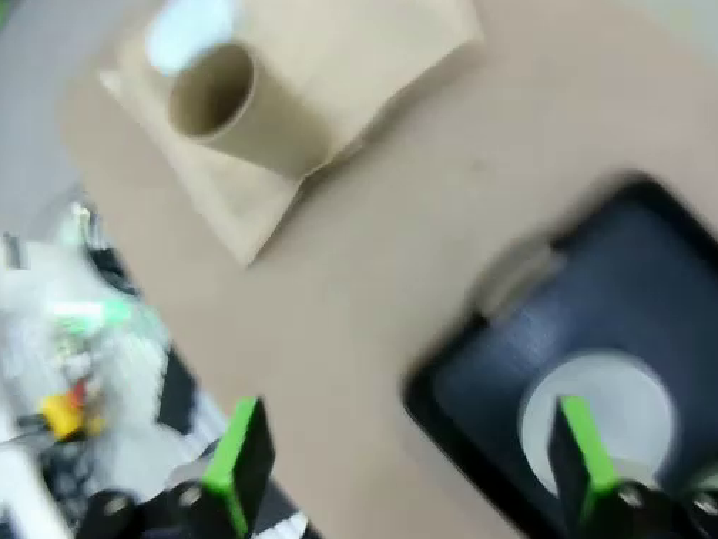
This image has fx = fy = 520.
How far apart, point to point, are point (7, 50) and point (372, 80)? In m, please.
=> 3.116 m.
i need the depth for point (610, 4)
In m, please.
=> 0.423 m.
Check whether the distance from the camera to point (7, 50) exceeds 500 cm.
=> Nope.
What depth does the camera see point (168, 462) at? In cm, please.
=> 71.4 cm.
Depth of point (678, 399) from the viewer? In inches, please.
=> 14.2 in.
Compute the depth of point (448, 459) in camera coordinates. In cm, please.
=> 43.1 cm.
